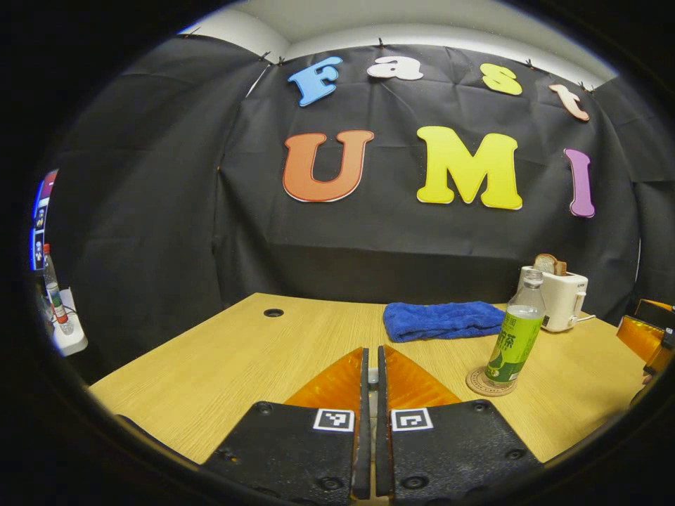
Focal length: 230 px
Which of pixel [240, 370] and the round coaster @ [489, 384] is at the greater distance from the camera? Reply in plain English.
I think pixel [240, 370].
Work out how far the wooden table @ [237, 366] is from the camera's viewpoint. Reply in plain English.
Somewhere near 30.3 centimetres.
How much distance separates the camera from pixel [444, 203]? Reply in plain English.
56.1 centimetres from the camera.
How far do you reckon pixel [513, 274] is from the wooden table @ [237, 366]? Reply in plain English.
Looks like 73.0 centimetres.
